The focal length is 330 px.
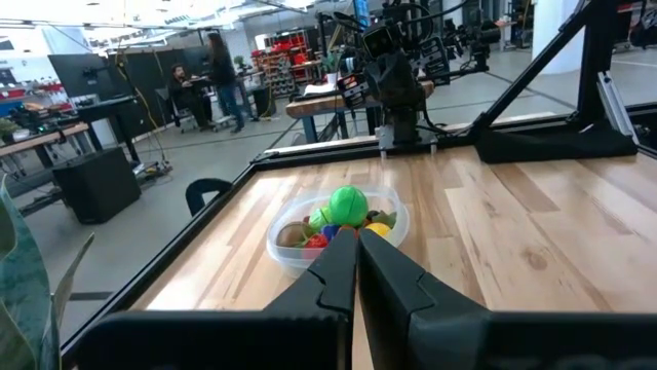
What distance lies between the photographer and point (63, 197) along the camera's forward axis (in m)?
3.000

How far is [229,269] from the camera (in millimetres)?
436

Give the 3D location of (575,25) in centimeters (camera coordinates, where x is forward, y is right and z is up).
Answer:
(59.8, 44.4, 29.6)

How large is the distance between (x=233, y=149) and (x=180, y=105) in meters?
1.196

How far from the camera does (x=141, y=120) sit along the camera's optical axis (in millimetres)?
3924

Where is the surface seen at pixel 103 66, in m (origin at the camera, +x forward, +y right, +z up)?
(3.534, -2.451, 1.308)

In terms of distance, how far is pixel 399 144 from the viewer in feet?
2.385

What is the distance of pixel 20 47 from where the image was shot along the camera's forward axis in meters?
3.578

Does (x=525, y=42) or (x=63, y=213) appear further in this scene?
(x=525, y=42)

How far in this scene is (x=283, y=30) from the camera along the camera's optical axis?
4630mm

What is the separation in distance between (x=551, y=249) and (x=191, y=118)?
5.619m

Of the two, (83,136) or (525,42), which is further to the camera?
(525,42)

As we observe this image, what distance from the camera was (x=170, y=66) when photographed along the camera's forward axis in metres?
4.544

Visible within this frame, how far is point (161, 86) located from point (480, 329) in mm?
5159

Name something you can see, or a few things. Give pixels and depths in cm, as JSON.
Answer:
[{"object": "bright green ball", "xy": [347, 204], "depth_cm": 39.2}]

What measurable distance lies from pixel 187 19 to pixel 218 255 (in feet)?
16.359

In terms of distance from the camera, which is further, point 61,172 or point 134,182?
point 134,182

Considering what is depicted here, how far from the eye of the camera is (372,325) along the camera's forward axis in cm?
8.4
